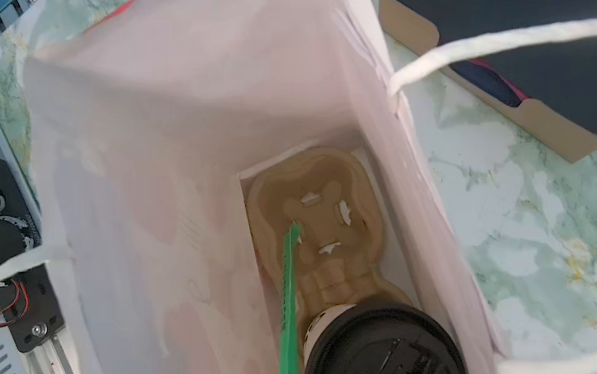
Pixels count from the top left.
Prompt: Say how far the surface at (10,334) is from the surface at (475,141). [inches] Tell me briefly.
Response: About 21.8 inches.

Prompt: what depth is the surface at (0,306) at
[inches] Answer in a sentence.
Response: Its depth is about 17.4 inches.

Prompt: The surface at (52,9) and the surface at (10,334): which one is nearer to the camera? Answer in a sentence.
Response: The surface at (10,334) is nearer the lens.

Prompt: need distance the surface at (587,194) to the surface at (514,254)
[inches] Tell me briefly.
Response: About 3.4 inches, straight-line.

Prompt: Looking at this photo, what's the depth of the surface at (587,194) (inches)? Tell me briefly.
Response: Looks like 16.2 inches.

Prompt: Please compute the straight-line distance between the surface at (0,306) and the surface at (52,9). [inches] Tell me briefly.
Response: About 13.8 inches.

